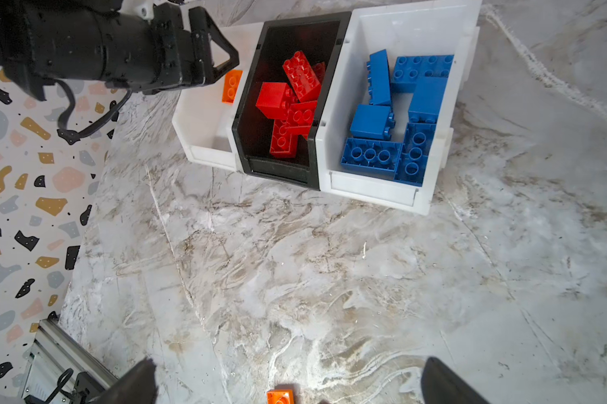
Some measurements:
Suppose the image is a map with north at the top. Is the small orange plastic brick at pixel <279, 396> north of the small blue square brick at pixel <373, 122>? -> no
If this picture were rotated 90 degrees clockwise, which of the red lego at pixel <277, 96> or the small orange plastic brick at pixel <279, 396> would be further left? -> the small orange plastic brick
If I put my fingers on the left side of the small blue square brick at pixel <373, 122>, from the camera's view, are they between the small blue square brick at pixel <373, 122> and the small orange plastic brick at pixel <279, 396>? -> yes
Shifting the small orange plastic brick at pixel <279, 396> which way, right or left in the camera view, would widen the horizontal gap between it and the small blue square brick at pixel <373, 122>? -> left
